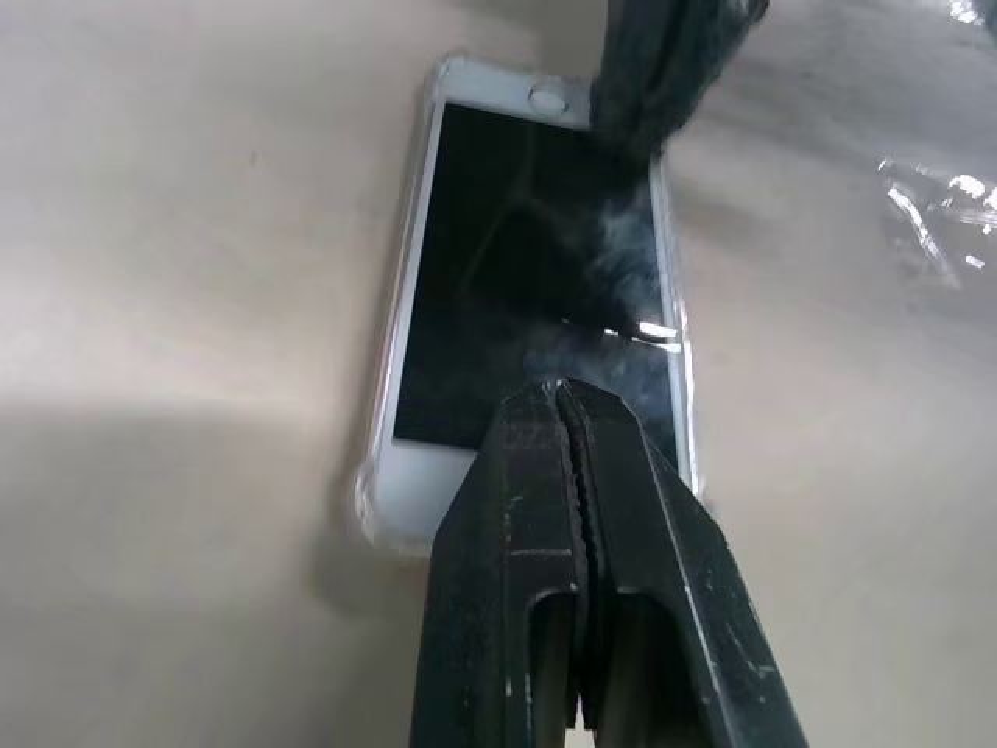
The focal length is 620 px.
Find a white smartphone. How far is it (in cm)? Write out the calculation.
Position in the image: (538, 265)
Endpoints: (393, 294), (689, 350)
Size in the image = √((689 - 393)² + (350 - 294)²) = 301 px
True size ≈ 6.0 cm
Distance = focal length · true size / size in the image = 620 · 6.0 / 301 = 12.4 cm
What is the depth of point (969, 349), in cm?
14.4
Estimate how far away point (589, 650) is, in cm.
6.1
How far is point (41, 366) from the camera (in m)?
0.097
